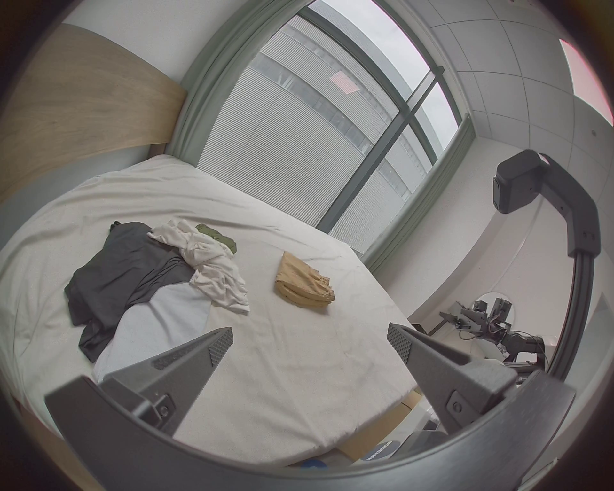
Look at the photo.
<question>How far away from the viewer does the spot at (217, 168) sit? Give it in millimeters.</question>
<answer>In this image, the depth of the spot at (217, 168) is roughly 1175 millimeters.</answer>
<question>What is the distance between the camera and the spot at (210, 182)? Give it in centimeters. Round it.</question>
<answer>The spot at (210, 182) sits 97 centimeters from the camera.</answer>
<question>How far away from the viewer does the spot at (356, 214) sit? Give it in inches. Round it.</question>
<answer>The spot at (356, 214) has a depth from the camera of 70 inches.</answer>
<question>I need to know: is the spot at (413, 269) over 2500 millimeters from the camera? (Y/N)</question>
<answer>N.</answer>
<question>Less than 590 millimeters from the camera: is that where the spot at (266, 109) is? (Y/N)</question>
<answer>N.</answer>
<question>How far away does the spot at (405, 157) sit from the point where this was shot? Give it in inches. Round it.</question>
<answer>In camera coordinates, the spot at (405, 157) has a depth of 62 inches.</answer>
